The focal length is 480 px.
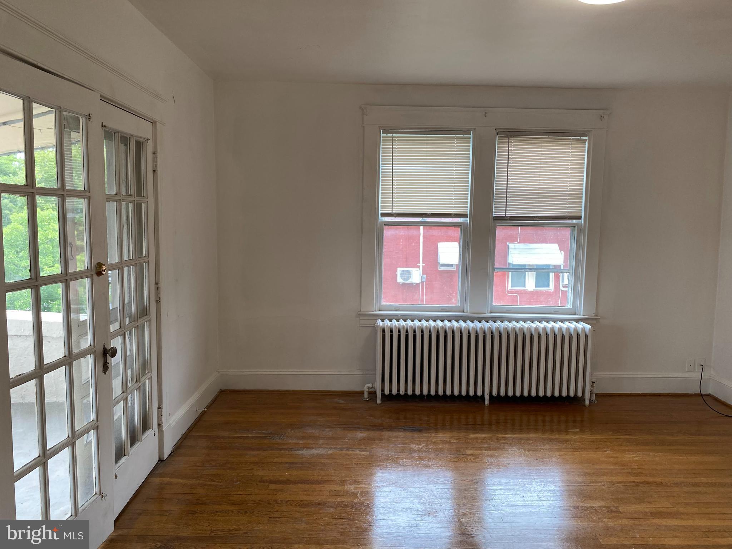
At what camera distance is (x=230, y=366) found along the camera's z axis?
15.3 ft

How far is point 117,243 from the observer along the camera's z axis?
2643 millimetres

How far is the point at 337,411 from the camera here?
4234 mm

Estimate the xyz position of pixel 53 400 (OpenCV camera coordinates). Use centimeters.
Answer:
(-134, 54, 206)

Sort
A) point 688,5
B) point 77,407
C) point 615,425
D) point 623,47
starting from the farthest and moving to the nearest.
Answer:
point 615,425 > point 623,47 > point 688,5 > point 77,407

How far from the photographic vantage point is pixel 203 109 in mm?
4074

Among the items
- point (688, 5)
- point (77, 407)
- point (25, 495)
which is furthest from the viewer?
point (688, 5)

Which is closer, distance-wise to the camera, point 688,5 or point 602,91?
point 688,5

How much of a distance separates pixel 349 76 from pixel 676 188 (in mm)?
3195

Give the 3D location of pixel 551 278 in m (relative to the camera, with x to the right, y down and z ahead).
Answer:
(1.80, 0.04, 4.65)

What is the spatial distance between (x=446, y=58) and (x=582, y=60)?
101 centimetres

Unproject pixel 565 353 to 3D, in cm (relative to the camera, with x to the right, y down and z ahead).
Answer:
(182, 72, 438)

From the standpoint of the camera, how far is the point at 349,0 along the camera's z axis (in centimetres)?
264

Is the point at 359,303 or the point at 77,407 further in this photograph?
the point at 359,303

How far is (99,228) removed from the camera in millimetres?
2363

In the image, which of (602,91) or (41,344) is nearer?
(41,344)

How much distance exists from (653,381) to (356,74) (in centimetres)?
404

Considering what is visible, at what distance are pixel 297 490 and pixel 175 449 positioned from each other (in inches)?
42.6

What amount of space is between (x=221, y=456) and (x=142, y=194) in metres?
1.85

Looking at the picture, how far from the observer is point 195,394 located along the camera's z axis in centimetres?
400

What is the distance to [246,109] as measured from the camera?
4383 mm

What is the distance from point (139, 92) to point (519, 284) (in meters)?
3.57

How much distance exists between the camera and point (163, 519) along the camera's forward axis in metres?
2.65
